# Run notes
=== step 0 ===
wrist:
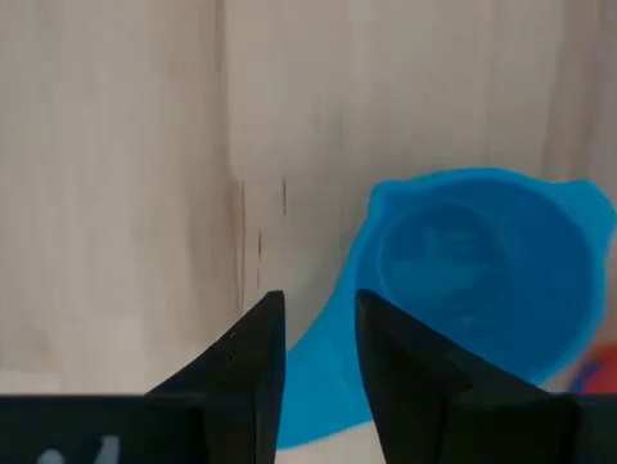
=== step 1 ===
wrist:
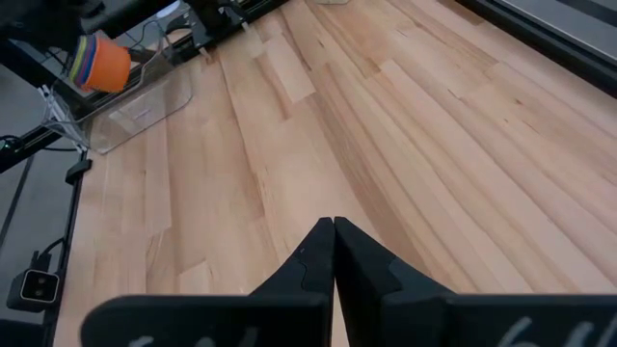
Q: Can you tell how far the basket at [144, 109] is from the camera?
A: 594 mm or so.
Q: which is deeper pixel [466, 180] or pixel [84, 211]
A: Looks like pixel [84, 211].
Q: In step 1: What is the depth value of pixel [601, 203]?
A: The depth is 273 mm.
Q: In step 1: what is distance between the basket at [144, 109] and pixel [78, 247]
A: Somewhere around 265 mm.
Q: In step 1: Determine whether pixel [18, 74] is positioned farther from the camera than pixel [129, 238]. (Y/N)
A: Y
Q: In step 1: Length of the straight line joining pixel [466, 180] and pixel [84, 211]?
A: Just about 599 mm.
